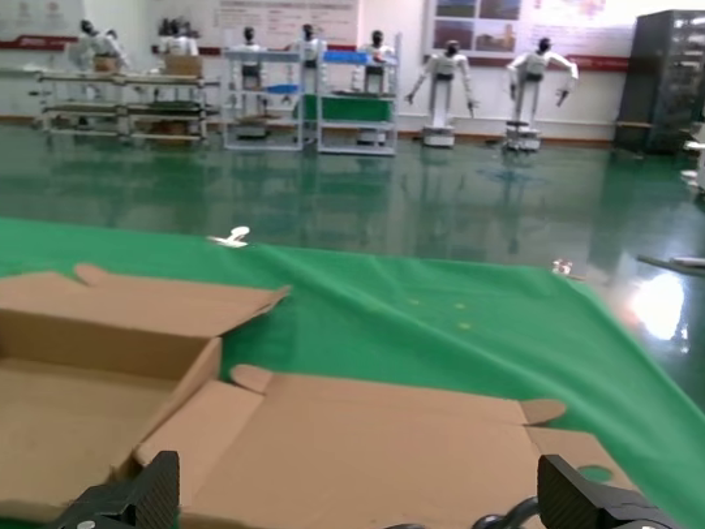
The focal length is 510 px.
Point to any box lid, then give the depth in meters.
(368, 444), 0.40 metres

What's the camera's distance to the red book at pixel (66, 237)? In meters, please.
can't see any red book

What depth does the camera see the spot at (330, 171) at? In meters, please.
4.89 metres

